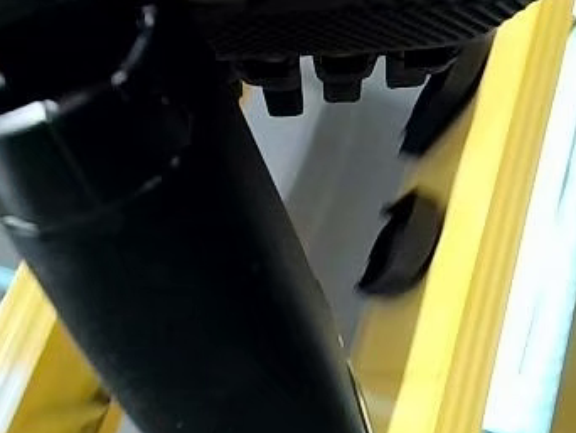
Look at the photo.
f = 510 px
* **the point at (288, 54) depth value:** 7.4 centimeters
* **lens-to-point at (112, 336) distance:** 6.2 centimeters
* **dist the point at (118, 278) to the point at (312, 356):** 2.8 centimeters
